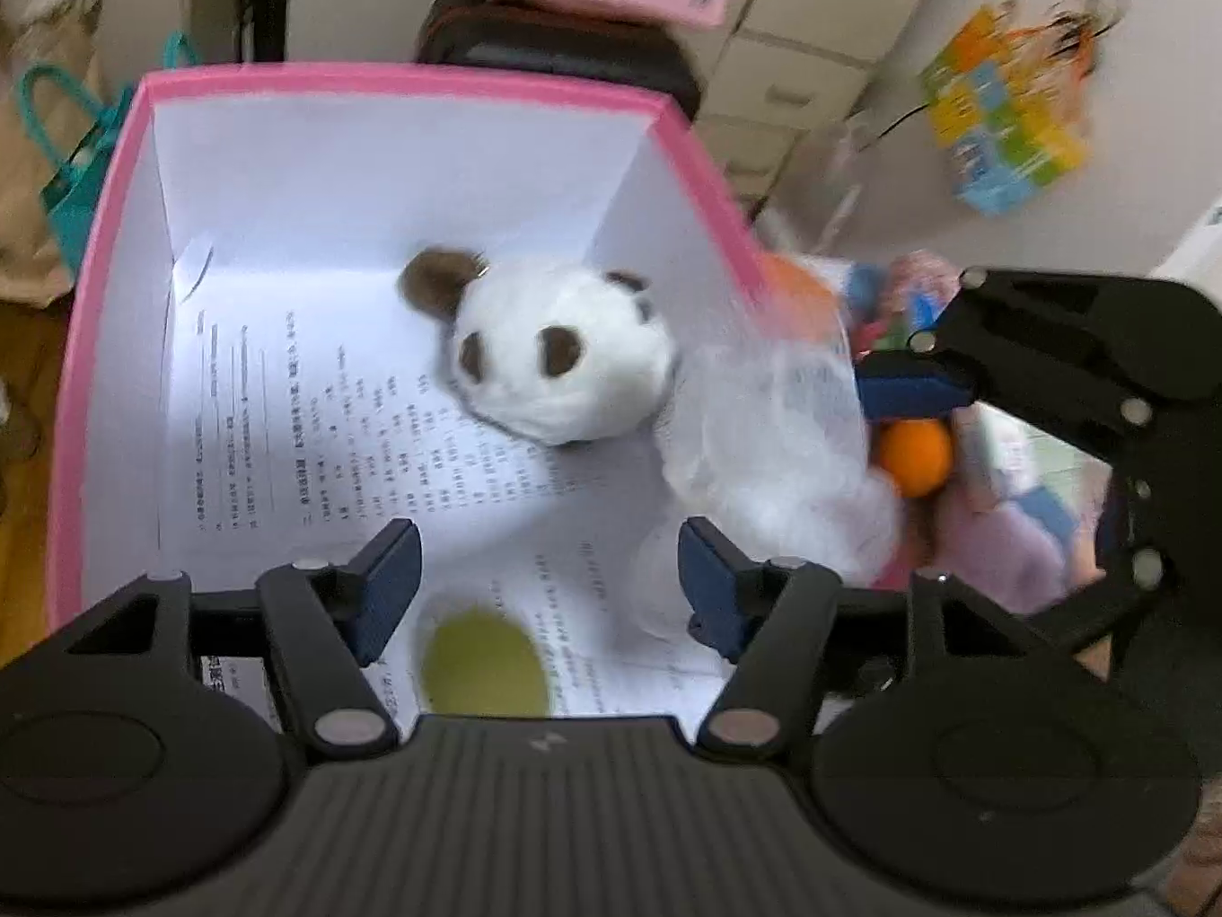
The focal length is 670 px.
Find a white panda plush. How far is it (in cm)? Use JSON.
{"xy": [562, 351], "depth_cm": 22.0}
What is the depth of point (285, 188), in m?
0.241
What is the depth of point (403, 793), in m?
0.049
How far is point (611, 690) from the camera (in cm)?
22.3
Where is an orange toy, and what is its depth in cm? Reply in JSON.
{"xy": [917, 448], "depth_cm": 29.6}
